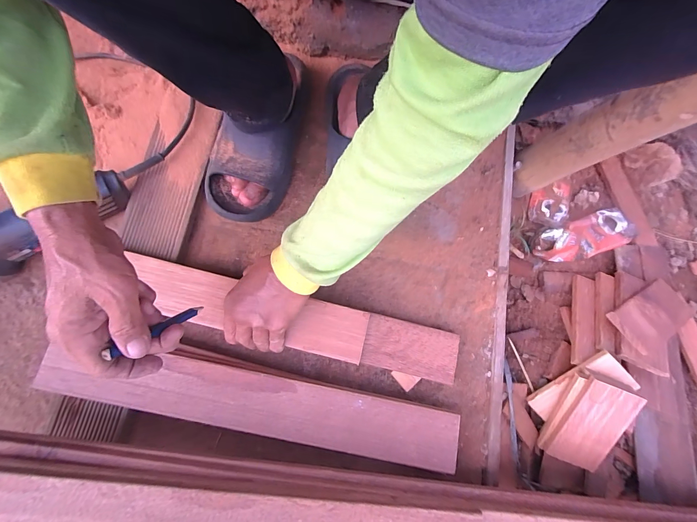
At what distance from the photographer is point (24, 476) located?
0.278 metres

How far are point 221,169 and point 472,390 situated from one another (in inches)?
17.72

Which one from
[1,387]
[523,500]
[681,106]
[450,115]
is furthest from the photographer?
[1,387]

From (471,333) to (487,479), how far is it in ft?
0.583

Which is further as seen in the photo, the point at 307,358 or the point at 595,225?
the point at 595,225

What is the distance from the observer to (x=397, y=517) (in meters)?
0.303

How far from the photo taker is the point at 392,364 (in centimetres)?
40.5

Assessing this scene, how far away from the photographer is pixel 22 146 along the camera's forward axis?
0.212 meters

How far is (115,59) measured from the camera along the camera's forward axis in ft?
1.705

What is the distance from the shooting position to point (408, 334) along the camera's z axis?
0.413 metres

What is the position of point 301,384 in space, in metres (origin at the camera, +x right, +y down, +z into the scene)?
(-0.056, 0.147, 0.378)

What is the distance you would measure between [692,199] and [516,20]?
26.92 inches

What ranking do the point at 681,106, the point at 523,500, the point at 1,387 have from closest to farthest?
the point at 681,106 → the point at 523,500 → the point at 1,387

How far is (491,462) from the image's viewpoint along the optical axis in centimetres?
39.9

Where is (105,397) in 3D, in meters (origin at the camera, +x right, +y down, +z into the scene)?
(-0.276, 0.155, 0.361)

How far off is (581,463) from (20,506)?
0.609 m

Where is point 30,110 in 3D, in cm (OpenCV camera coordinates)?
(-22.1, -10.5, 22.1)

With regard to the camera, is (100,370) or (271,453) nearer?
(100,370)

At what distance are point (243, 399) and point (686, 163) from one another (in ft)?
2.563

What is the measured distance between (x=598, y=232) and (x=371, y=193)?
0.518 metres

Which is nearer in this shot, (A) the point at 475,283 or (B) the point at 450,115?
(B) the point at 450,115

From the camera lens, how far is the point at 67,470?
0.290 metres

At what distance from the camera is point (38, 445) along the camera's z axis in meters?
0.306
